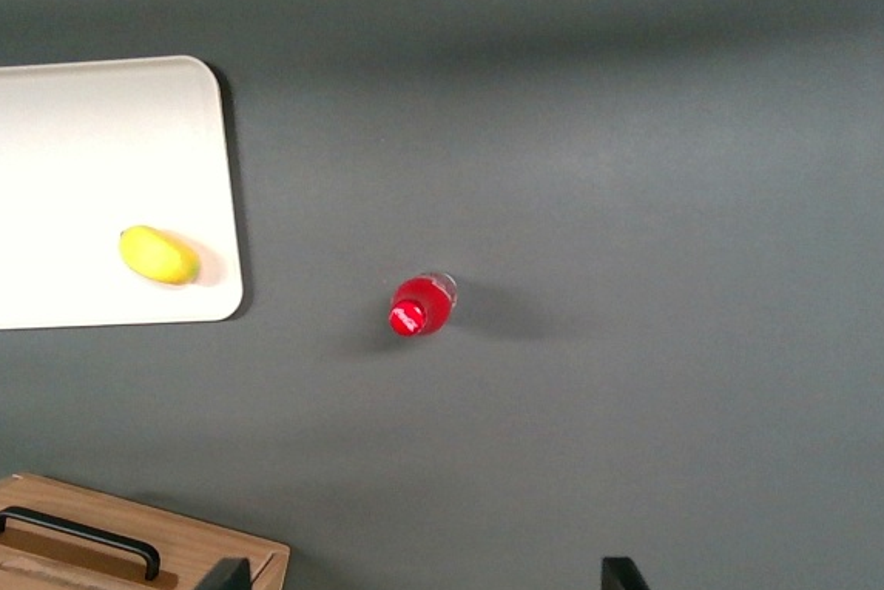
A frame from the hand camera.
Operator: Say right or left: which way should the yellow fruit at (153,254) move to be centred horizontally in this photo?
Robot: right
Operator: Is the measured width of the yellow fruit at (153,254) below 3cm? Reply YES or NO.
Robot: NO.
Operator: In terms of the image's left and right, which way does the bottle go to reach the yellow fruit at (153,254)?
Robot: left
